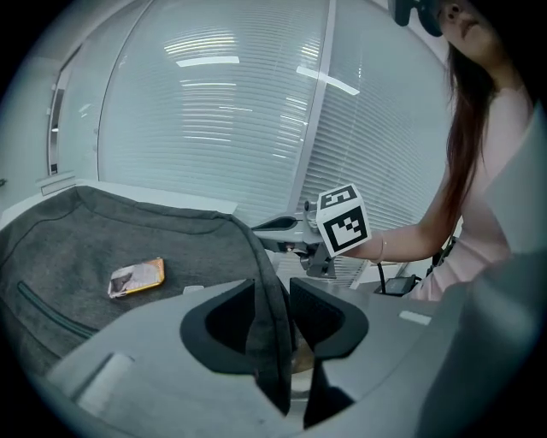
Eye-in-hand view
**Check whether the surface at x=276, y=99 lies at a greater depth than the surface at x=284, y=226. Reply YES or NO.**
YES

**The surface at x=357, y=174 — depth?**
18.6 in

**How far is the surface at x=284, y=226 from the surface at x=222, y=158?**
14.5 in

